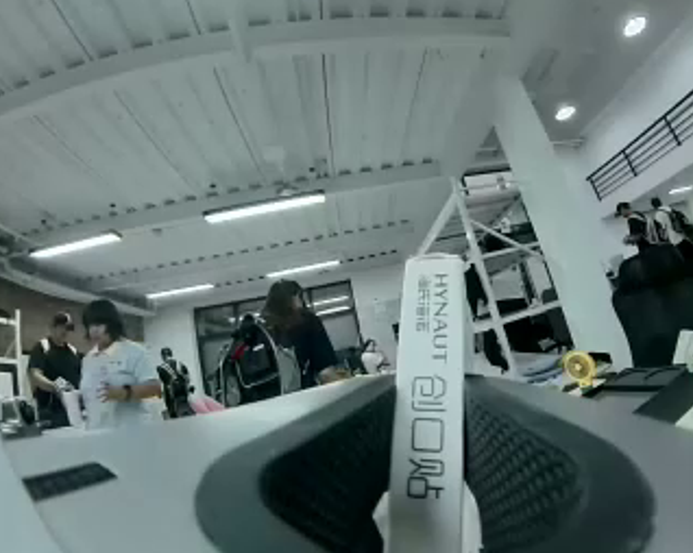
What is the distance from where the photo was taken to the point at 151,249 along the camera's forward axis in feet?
15.322

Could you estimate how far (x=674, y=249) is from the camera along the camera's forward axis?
38.58 inches

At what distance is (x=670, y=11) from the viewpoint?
9.958 feet

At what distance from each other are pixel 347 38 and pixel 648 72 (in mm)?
7552

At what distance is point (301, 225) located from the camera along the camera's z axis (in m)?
4.705

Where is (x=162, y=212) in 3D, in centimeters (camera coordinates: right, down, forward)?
(-209.2, -65.3, 361.7)

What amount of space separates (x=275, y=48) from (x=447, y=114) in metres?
1.735

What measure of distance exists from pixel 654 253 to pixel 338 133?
259.5 cm

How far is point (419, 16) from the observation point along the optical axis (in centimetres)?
163.8

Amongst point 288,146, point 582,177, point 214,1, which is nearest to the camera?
point 214,1

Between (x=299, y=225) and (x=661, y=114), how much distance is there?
7.626m

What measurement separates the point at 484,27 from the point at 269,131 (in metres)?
1.904

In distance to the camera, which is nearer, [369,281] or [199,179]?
[199,179]

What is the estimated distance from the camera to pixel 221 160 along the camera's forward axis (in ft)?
9.750

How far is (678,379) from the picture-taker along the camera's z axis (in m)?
0.435

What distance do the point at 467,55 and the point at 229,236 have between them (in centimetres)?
382.2

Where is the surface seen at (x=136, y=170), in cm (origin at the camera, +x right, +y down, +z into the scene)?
(-201.9, -90.3, 290.3)

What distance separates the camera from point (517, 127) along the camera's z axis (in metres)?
1.845

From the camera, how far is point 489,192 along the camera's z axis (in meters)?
2.091

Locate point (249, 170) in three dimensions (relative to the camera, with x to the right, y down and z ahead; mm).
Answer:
(-993, -1017, 3225)

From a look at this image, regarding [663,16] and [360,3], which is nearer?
[360,3]

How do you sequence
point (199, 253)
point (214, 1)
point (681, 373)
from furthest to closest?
point (199, 253) > point (214, 1) > point (681, 373)

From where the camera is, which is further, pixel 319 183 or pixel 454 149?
pixel 319 183
